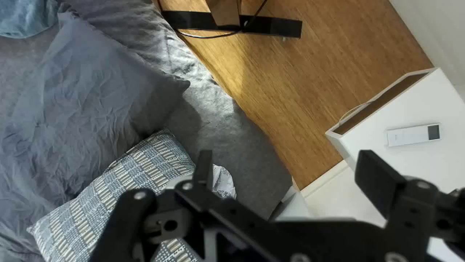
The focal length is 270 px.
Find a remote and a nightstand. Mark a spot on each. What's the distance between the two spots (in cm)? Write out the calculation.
Remote: pixel (410, 135), depth ≈ 66.3 cm
Nightstand: pixel (454, 109), depth ≈ 66.2 cm
Difference in the image plane ≈ 12.7 cm
Depth difference = 66.3 - 66.2 = 0.1 cm
Straight-line distance = √(difference in the image plane² + depth difference²) = √(12.7² + 0.1²) = 12.7 cm
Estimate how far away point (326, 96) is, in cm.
129.4
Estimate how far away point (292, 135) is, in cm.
133.5
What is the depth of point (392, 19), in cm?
122.4
